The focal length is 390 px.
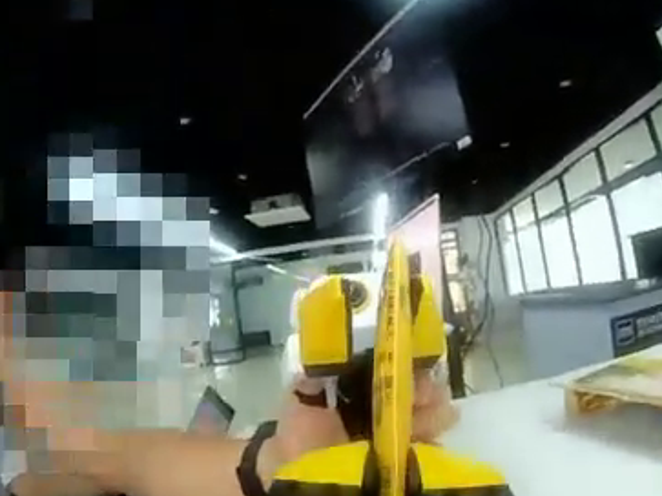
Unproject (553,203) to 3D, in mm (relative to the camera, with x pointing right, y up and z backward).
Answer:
(3083, 659, -4725)

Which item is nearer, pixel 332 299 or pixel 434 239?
pixel 332 299

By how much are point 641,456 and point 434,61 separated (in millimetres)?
662

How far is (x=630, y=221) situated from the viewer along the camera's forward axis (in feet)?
10.52

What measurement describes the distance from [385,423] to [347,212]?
2.709 feet

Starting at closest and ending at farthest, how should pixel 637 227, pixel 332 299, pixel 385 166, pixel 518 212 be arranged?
pixel 332 299 → pixel 385 166 → pixel 637 227 → pixel 518 212

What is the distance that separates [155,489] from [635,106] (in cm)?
436.9

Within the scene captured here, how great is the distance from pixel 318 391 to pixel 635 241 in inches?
162.14

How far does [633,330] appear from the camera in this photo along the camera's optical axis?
5.290 ft

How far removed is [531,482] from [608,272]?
4.58 m

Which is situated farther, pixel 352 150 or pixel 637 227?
pixel 637 227

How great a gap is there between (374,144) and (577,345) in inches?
81.10

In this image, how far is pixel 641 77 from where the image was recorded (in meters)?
2.38

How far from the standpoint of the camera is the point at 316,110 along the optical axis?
3.336 feet

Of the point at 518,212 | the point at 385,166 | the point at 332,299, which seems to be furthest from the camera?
the point at 518,212

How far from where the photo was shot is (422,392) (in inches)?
7.71

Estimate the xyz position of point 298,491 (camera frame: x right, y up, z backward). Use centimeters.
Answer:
(-1.0, -5.9, -8.0)

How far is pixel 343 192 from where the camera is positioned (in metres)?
0.92

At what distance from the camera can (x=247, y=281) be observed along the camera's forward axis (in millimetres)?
5075

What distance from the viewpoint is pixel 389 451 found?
96 mm

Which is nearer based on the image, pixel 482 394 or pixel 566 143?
pixel 482 394

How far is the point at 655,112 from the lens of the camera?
2.53 m

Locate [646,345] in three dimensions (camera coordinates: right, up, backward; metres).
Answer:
(1.776, -0.557, -1.601)
